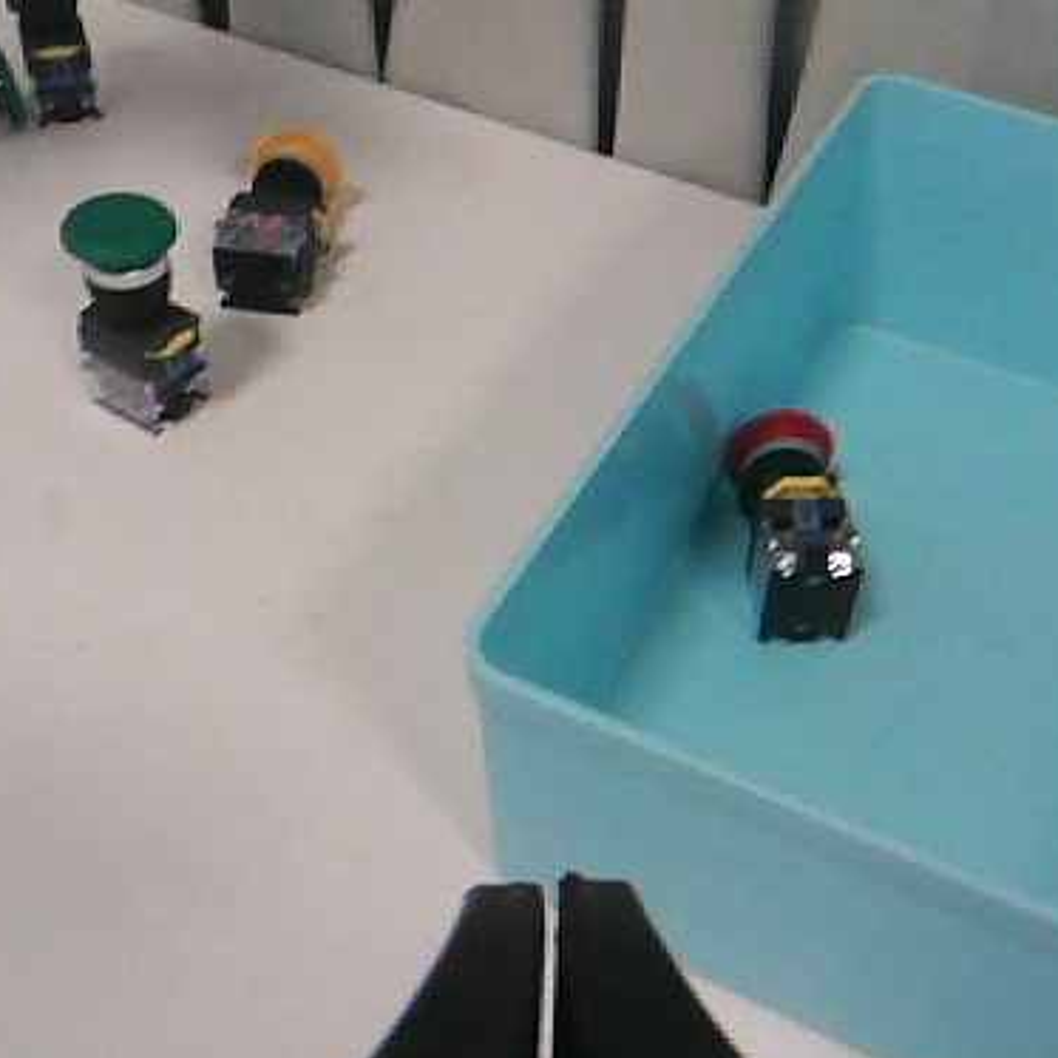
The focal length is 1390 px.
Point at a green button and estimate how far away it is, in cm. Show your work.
Location: (120, 234)
Opposite edges: (60, 232), (174, 232)
Size in the image = 174 - 60 = 114 px
True size ~ 3.8 cm
Distance = focal length * true size / size in the image = 1390 * 3.8 / 114 = 46.3 cm
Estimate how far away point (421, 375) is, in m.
0.558
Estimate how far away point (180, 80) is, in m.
0.681
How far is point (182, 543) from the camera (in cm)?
49.2
